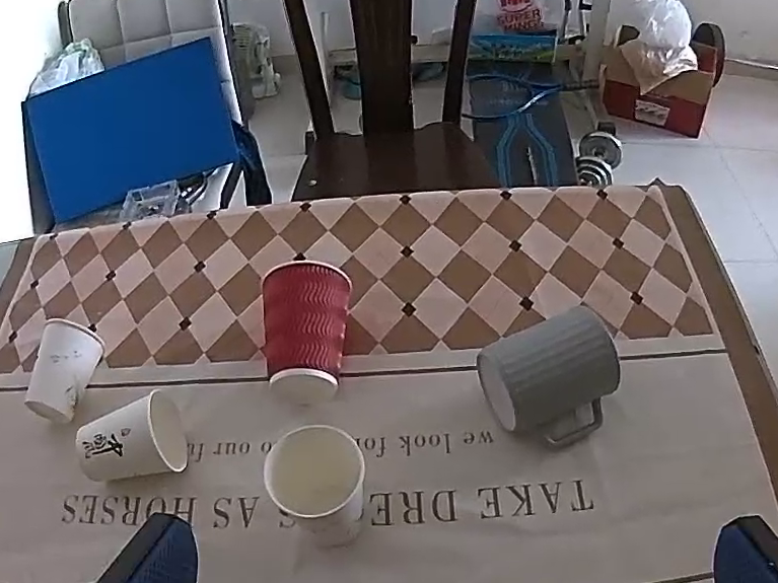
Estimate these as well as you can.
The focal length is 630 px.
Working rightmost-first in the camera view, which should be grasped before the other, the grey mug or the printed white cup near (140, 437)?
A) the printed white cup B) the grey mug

B

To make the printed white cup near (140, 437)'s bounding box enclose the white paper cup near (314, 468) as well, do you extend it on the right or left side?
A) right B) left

A

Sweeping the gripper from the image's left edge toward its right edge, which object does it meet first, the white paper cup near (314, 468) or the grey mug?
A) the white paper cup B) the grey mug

A

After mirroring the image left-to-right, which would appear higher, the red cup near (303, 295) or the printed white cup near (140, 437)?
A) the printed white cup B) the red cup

B

